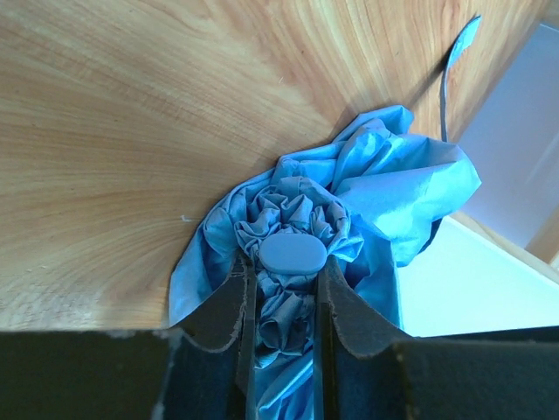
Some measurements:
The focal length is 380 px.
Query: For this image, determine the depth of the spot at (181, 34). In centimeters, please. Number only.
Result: 8.6
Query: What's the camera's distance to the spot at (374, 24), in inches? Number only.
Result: 6.2
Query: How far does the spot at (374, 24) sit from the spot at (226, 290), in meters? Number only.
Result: 0.126
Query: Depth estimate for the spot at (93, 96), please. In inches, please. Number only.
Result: 3.1
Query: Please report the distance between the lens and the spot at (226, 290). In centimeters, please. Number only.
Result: 10.1
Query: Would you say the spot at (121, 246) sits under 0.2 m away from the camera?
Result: yes
